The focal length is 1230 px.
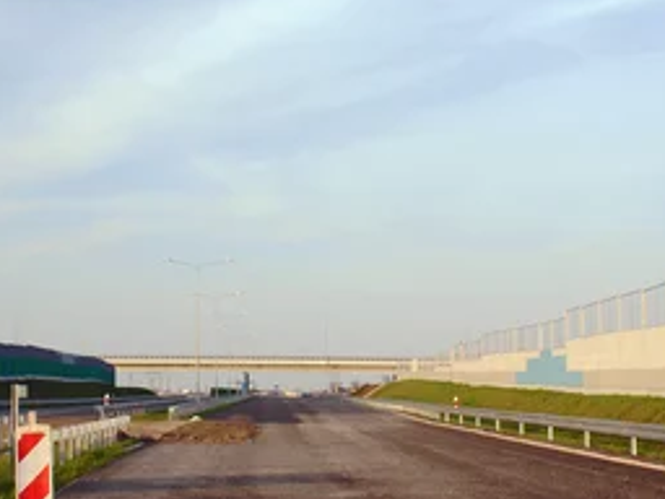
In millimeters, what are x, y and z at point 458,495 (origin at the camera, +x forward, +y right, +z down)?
(19740, 2038, 3972)

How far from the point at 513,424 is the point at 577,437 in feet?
37.9

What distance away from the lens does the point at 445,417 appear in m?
61.2

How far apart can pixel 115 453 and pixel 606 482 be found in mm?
14374

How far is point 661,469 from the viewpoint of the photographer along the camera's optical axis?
83.4 ft

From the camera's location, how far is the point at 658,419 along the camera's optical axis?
40928 mm

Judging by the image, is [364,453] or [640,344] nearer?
[364,453]

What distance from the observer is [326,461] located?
2850 centimetres

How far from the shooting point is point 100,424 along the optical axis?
35.0m

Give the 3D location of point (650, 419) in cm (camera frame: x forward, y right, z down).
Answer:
(4155, 1085, 581)

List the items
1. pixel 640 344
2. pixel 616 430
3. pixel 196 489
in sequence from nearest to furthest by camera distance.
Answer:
1. pixel 196 489
2. pixel 616 430
3. pixel 640 344

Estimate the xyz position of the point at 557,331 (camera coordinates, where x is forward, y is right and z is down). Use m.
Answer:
(68.67, 12.61, 4.61)

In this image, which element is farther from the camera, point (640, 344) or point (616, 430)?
point (640, 344)

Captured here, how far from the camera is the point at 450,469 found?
25.8m

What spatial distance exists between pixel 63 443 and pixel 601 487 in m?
13.1

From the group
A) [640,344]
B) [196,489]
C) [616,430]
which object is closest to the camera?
[196,489]

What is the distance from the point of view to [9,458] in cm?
2814

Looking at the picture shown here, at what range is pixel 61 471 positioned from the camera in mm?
24371

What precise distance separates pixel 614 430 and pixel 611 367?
75.0 feet

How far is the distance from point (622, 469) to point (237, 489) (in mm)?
8964

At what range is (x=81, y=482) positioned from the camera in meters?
22.9

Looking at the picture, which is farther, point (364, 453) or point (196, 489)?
point (364, 453)

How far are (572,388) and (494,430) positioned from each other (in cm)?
1417
